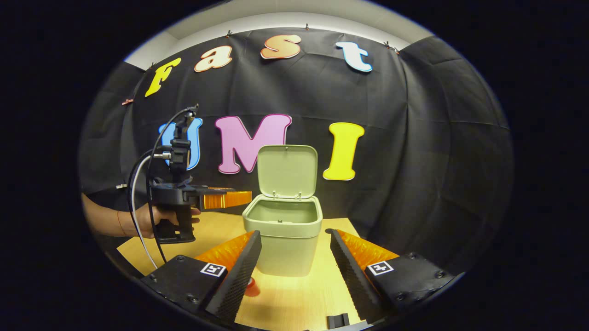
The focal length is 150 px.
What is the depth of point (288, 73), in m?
0.522
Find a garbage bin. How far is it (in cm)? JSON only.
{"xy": [283, 213], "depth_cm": 54.1}
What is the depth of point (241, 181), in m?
0.676
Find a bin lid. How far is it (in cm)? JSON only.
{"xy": [287, 161], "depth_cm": 46.7}
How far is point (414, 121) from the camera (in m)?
0.496
